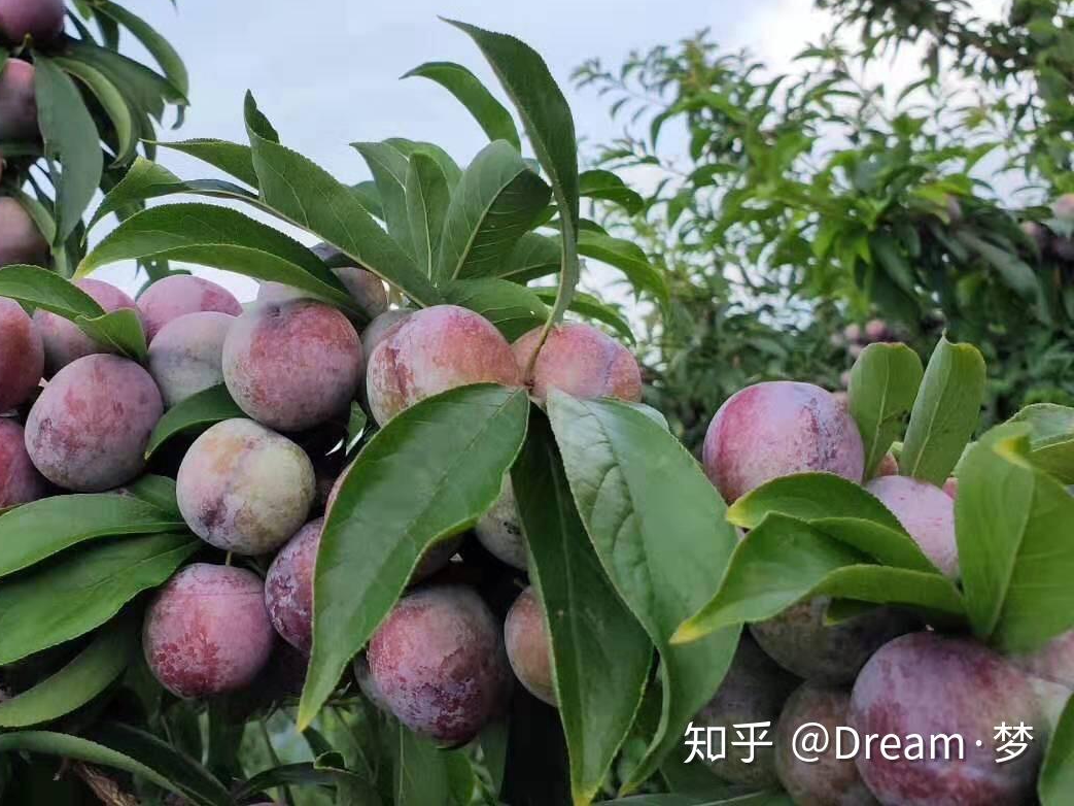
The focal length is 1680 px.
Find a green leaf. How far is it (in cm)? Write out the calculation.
Location: (646, 546)
Opposite edges: (608, 401), (699, 707)
Size in pixels = √((699 - 608)² + (707 - 401)²) = 319 px
True size ≈ 9.0 cm
Distance = focal length · true size / size in pixels = 1680 · 9.0 / 319 = 47.4 cm
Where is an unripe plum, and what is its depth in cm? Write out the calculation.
Location: (440, 663)
Opposite edges: (423, 589), (459, 742)
Size in pixels = √((459 - 423)² + (742 - 589)²) = 157 px
True size ≈ 5.1 cm
Distance = focal length · true size / size in pixels = 1680 · 5.1 / 157 = 54.6 cm
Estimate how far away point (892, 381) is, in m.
0.542
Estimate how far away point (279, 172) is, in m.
0.579
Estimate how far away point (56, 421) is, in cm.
62.5
